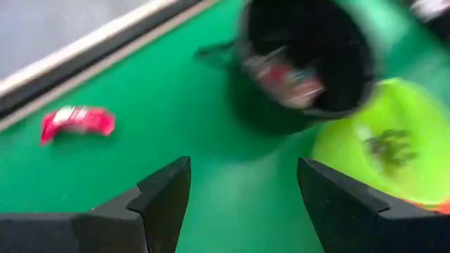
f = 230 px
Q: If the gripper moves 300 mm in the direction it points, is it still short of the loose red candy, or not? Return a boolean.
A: false
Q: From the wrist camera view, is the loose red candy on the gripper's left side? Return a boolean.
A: true
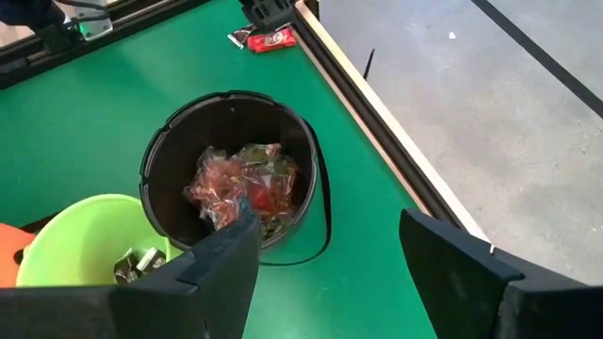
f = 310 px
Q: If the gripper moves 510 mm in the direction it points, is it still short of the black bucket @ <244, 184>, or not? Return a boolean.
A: false
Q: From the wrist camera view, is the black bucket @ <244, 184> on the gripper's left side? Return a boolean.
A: true
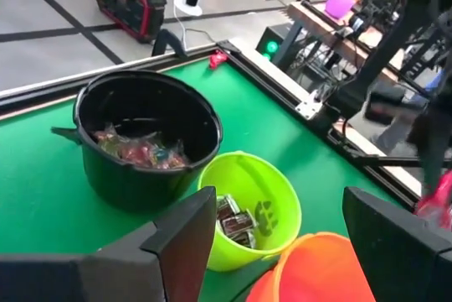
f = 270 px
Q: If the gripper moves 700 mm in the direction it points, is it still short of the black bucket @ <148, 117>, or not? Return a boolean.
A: false
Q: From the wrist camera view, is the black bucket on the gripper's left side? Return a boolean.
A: true
